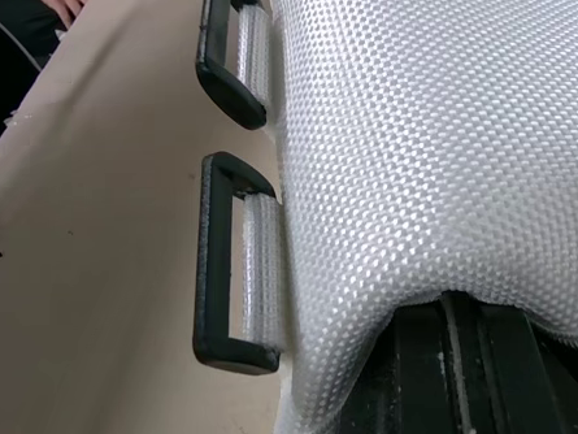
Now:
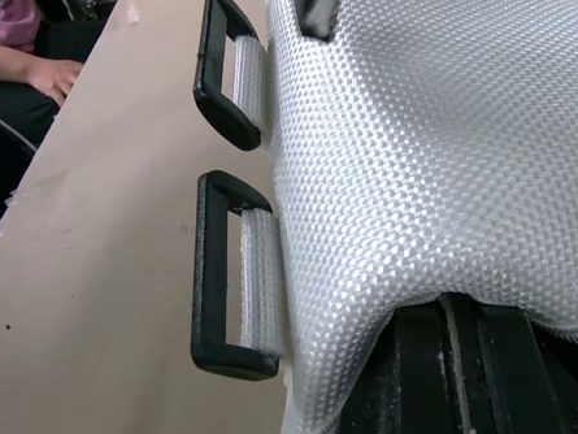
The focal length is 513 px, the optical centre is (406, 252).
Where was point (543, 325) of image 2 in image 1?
[543, 329]
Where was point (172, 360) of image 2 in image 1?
[161, 308]
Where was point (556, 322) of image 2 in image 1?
[557, 328]
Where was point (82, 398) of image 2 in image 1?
[68, 333]
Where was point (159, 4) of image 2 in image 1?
out of view
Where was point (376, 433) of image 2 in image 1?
on the gripper
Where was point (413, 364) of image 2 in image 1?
on the gripper
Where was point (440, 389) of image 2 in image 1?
on the gripper
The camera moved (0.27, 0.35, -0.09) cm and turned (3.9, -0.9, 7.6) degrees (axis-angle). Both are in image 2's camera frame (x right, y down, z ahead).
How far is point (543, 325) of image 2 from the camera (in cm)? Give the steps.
In image 1: (543, 329)
Lens distortion: small
Corrected for the turn = (543, 329) rotated by (-3.9, 0.9, -7.6) degrees = (565, 346)
Shift in x = 565 - 543 = 22 px
Pixels from centre = 565 - 406 = 159 px
Depth = (focal length · move right - pixels from centre · move ahead) / shift = (513 · 0.27 - 159 · (-0.09)) / 22 = (138.51 - (-14.31)) / 22 = 152.82 / 22 = 6.9 cm
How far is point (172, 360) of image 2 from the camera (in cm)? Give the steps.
In image 1: (161, 308)
Lens distortion: small
Corrected for the turn = (161, 308) rotated by (-3.9, 0.9, -7.6) degrees = (180, 375)
Shift in y = 375 - 360 = 15 px
Pixels from centre = 375 - 252 = 123 px
Depth = (focal length · move down - pixels from centre · move ahead) / shift = (513 · 0.35 - 123 · (-0.09)) / 15 = (179.55 - (-11.07)) / 15 = 190.62 / 15 = 12.7 cm
